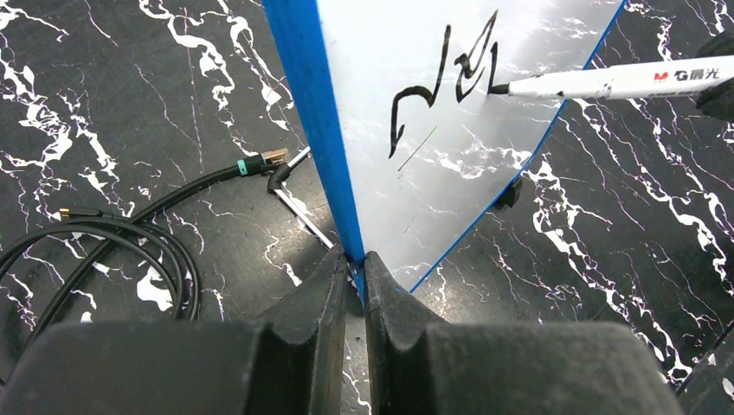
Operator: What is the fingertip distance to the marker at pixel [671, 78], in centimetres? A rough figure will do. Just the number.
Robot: 12
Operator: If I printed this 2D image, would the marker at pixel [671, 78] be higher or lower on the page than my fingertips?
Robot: higher
